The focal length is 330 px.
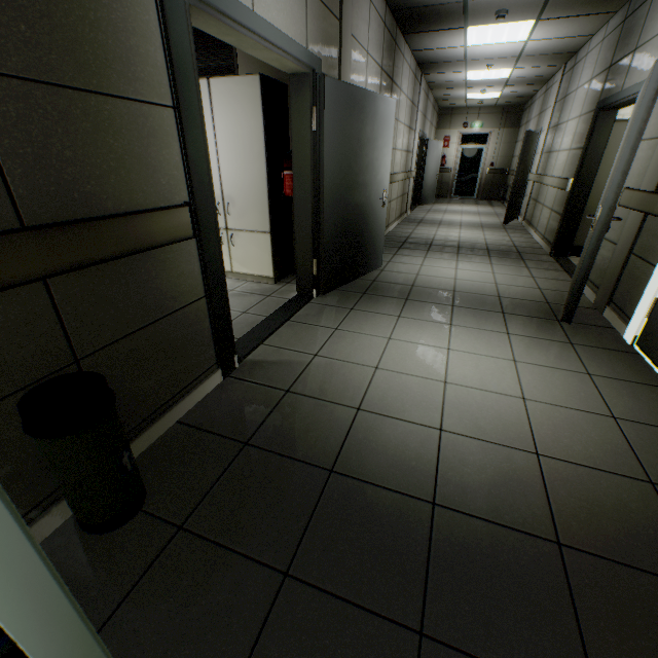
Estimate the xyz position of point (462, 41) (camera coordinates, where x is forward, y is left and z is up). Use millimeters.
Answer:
(5777, -2338, 5046)

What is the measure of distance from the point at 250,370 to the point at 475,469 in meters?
1.59

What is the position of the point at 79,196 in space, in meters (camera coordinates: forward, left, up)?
(1.28, 0.97, 0.51)

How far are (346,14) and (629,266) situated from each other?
3675mm

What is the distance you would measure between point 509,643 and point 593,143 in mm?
6117

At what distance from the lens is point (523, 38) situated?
5.60 metres

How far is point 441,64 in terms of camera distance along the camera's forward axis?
281 inches

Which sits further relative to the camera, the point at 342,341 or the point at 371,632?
the point at 342,341

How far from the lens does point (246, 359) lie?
259 cm

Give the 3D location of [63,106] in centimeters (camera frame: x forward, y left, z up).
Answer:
(117, 95, 79)

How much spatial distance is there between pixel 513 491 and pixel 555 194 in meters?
6.37

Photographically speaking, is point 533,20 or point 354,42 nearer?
point 354,42

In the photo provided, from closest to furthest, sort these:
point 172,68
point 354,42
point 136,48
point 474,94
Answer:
point 136,48 → point 172,68 → point 354,42 → point 474,94

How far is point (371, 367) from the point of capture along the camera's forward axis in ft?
8.22

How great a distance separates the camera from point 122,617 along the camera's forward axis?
3.69ft

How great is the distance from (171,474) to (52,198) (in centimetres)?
129

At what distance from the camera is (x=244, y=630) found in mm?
1097

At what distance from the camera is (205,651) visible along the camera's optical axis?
105 centimetres

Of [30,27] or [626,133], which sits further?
[626,133]

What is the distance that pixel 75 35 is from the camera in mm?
1173

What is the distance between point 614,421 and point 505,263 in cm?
365

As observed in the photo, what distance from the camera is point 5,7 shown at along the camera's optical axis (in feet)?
3.26

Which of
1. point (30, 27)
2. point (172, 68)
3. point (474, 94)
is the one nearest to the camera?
point (30, 27)
